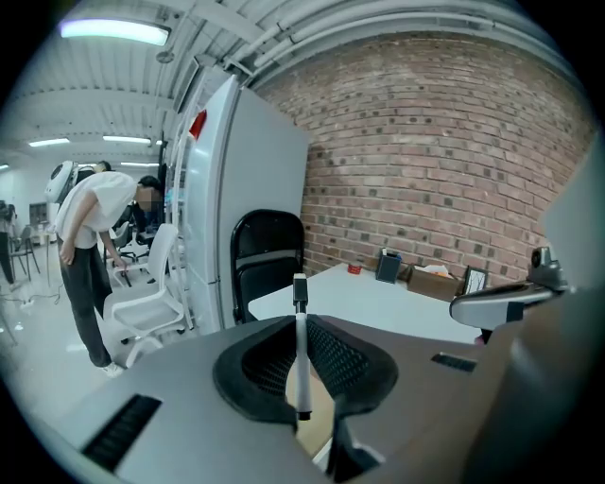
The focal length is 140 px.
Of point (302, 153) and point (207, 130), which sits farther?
point (302, 153)

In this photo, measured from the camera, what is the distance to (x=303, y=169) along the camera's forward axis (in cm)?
79.3

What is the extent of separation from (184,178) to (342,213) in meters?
0.988

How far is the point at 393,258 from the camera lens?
21.58 inches

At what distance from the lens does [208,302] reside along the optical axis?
0.495 meters

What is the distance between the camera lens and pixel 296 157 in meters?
0.720

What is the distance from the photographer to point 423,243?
1.809 ft

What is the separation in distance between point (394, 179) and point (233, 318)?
0.973 meters

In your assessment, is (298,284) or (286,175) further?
(286,175)

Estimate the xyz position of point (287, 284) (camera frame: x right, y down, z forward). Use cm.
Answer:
(-9.2, 22.4, 75.8)

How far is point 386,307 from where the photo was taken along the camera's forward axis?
39.0cm

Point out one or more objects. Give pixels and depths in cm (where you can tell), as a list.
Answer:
- black cap (301, 289): 13.5 cm
- grey cabinet (237, 179): 49.5 cm
- black chair (268, 255)

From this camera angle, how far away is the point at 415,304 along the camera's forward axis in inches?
15.73

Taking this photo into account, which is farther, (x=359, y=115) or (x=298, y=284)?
(x=359, y=115)

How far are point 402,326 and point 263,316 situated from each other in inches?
14.12

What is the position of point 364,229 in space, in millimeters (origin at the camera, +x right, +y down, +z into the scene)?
(312, -72, 714)

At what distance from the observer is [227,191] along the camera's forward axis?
475mm

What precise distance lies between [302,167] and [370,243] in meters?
0.571
